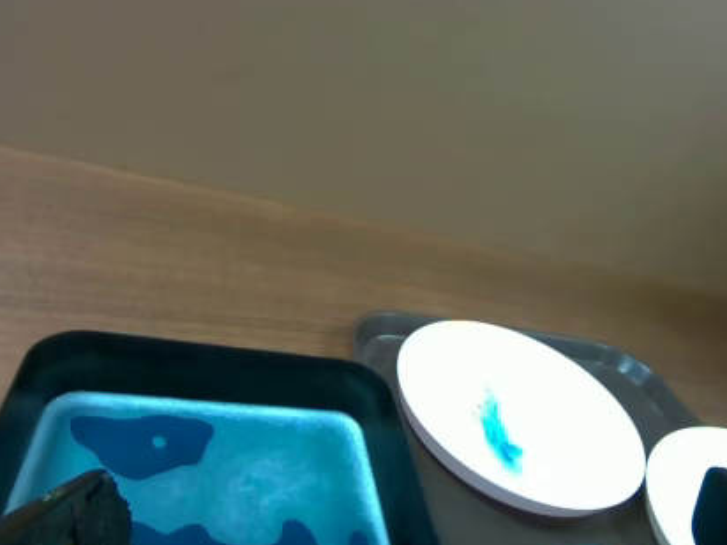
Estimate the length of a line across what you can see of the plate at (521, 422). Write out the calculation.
Physical span ≈ 17.7 cm
Edges: (401, 351), (634, 491)
Span in the image = sqrt((634 - 401)^2 + (491 - 351)^2) = 272 px
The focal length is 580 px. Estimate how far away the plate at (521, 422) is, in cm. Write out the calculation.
Depth = focal length * physical span / span in the image = 580 * 17.7 / 272 = 37.7 cm
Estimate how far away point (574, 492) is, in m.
0.358
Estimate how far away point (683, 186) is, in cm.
73.1
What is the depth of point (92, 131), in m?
0.529
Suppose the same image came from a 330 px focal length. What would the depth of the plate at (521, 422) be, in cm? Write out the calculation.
Depth = focal length * physical span / span in the image = 330 * 17.7 / 272 = 21.5 cm
